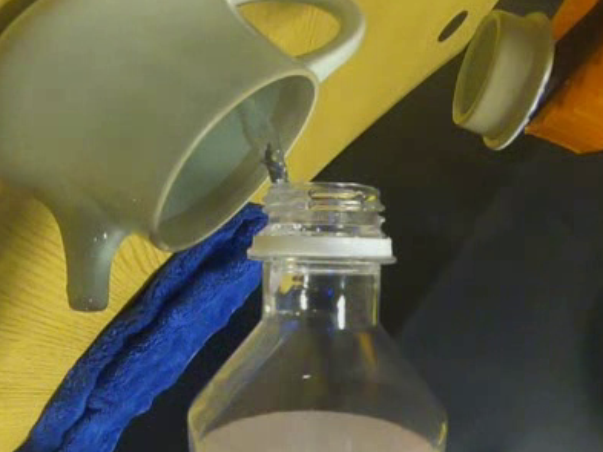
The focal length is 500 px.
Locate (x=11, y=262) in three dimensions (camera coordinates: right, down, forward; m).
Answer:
(-0.131, 0.010, 0.193)

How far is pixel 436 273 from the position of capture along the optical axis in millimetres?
479

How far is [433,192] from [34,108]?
464mm

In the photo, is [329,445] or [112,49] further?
[112,49]

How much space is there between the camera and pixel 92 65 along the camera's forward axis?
103 mm

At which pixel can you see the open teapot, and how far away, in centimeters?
[135, 117], 10.3 centimeters

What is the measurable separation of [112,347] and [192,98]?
0.256m

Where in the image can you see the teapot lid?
(500, 75)

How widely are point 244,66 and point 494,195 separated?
0.468m

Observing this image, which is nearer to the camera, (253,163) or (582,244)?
(253,163)

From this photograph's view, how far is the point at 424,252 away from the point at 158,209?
0.413m

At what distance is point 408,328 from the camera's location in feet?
1.495

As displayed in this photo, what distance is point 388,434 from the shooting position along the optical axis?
78 millimetres

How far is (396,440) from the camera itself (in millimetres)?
78

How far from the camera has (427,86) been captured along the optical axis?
579 mm

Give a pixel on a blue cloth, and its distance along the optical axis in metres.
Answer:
[121, 370], 0.311 metres

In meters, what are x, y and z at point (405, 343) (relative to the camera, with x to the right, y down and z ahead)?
(0.102, 0.127, 0.450)

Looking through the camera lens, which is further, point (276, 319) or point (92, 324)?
point (92, 324)

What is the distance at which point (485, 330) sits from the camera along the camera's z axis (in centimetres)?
45.7

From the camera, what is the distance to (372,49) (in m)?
0.369
